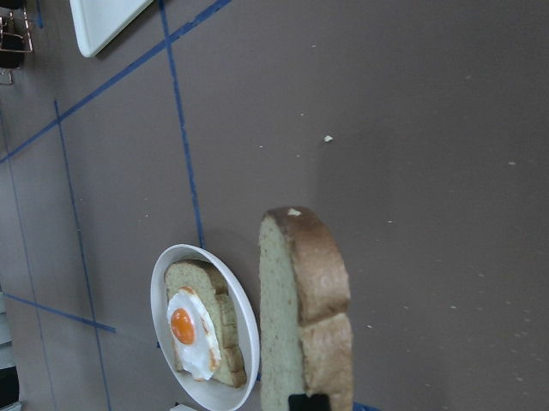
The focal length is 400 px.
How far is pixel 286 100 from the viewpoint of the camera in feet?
1.176

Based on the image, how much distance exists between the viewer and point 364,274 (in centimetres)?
32.5

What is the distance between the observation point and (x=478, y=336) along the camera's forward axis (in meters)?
0.269

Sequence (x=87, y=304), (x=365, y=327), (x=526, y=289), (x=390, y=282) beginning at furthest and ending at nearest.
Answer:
(x=87, y=304), (x=365, y=327), (x=390, y=282), (x=526, y=289)

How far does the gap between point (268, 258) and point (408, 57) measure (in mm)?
201

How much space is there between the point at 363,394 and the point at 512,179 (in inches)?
8.57

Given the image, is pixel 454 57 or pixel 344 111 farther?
pixel 344 111

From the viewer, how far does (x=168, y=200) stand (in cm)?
52.0

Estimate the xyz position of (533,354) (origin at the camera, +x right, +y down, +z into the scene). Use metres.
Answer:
(0.161, 0.094, 0.246)

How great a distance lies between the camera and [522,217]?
0.789 ft

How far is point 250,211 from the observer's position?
41.2 centimetres

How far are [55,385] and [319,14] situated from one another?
1.117m

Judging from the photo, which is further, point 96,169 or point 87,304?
point 87,304

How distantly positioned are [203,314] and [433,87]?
1.056 feet

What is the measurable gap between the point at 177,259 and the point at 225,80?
225 mm

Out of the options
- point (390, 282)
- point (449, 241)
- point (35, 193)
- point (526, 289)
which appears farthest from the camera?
point (35, 193)

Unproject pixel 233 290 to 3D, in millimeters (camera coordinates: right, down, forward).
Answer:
(-42, 87, 399)

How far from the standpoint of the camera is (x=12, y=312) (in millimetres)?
1249

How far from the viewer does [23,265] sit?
3.546ft

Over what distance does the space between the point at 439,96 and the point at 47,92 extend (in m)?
0.770

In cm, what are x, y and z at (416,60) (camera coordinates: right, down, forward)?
(9.7, -9.9, 27.2)

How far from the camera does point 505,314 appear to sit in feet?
0.836
